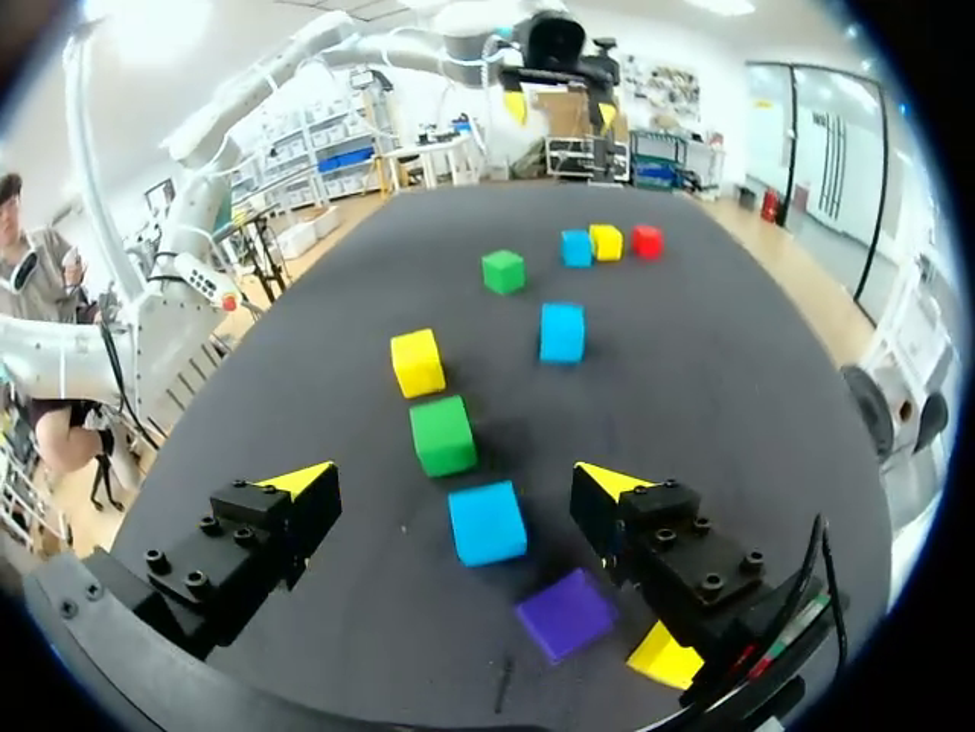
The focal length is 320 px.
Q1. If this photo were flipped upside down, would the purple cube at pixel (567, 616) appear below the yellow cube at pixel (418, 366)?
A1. no

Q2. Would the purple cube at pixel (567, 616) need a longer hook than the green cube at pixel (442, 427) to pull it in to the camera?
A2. no

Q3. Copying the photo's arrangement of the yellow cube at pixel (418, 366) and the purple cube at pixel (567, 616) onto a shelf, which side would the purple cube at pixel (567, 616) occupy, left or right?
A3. right

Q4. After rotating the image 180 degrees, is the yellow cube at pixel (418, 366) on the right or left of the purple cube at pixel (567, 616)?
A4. right

